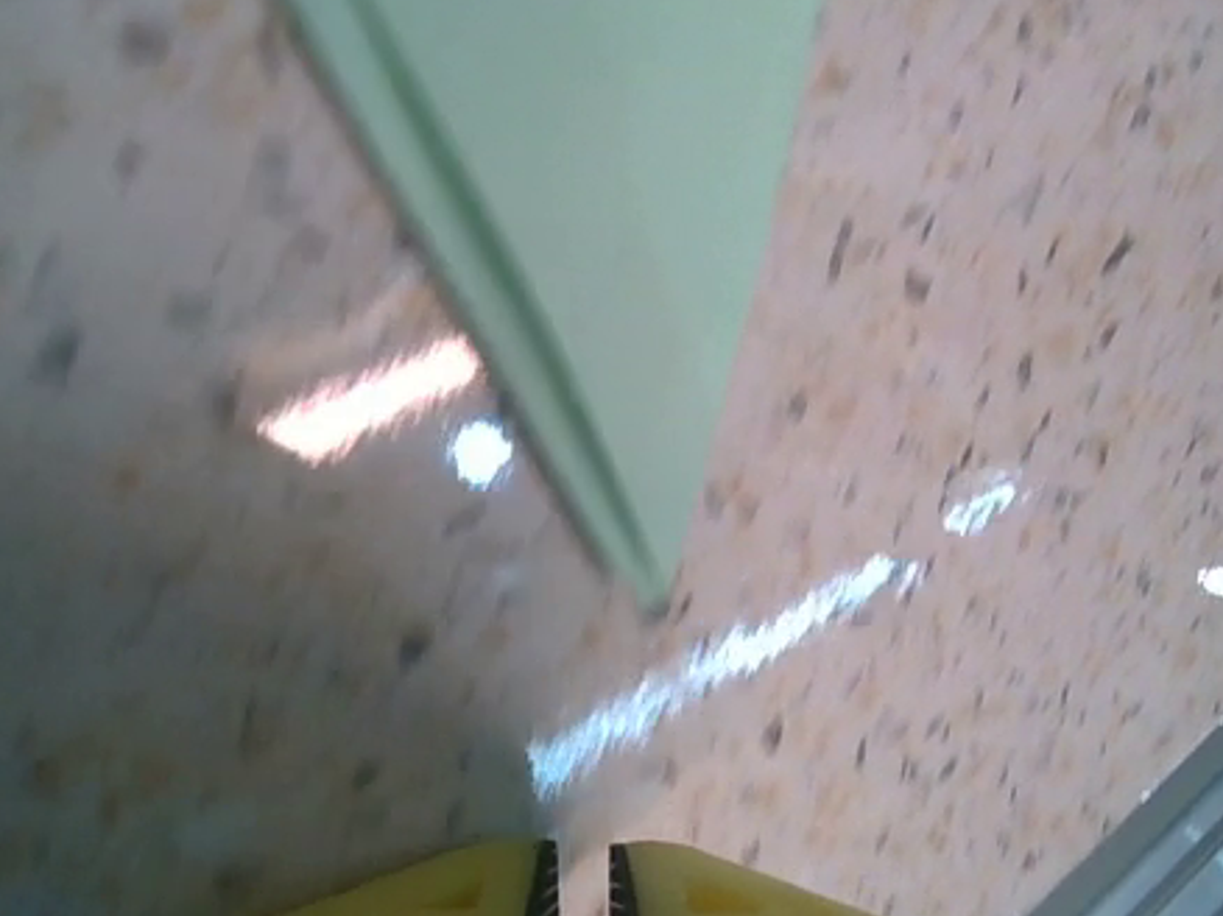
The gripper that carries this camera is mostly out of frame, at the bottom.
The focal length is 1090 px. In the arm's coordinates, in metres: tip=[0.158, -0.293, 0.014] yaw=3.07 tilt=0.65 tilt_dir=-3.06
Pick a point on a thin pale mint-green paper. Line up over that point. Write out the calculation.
Thin pale mint-green paper: pixel (559, 18)
Spot straight below the gripper: (551, 857)
Offset right in the image ~ 0.001 m
Offset up in the image ~ 0.068 m
Image right, in the arm's axes = (cos(yaw), sin(yaw)) = (cos(3.07), sin(3.07)) = (-0.997, 0.072)
Image up, in the arm's axes = (-sin(yaw), cos(yaw)) = (-0.072, -0.997)
Move = offset right * image right + offset up * image up = 0.001 * (-0.997, 0.072) + 0.068 * (-0.072, -0.997) = (-0.006, -0.068) m
Goal = tip + move = (0.158, -0.293) + (-0.006, -0.068) = (0.152, -0.361) m
Distance to move = sqrt((-0.006)**2 + (-0.068)**2) = 0.068 m
Lined up before the move (within 0.02 m)? 0.068 >= 0.02, so no
